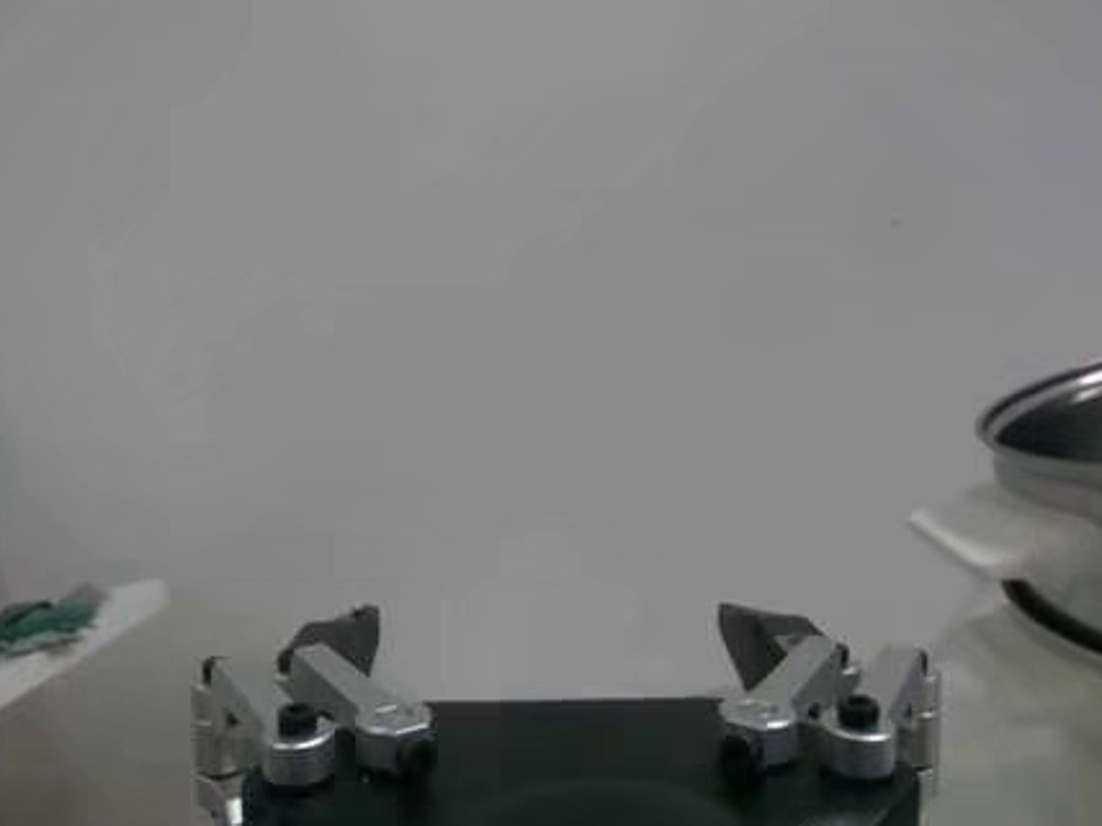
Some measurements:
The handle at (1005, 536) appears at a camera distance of 31.9 centimeters.
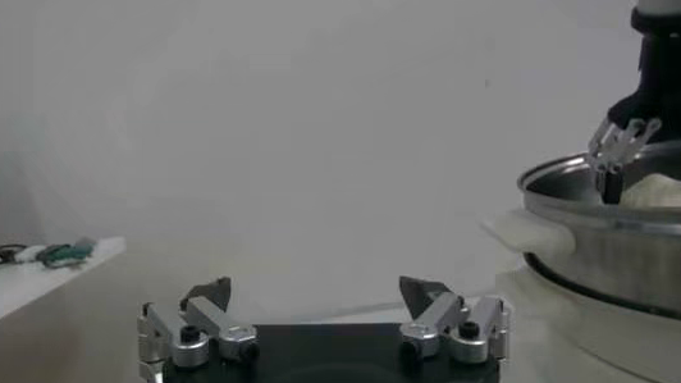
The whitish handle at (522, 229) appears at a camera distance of 34.8 centimeters.
